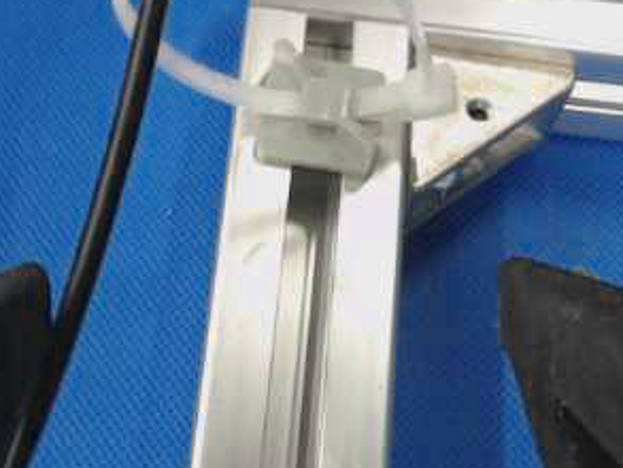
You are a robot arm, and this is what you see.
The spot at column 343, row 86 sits 22.1 cm from the camera.
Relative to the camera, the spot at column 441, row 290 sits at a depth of 24.5 cm.
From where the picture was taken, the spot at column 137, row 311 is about 24.1 cm away.
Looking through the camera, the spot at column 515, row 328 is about 15.0 cm away.
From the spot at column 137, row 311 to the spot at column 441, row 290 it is 5.4 cm.
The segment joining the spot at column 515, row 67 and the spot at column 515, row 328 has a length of 9.8 cm.
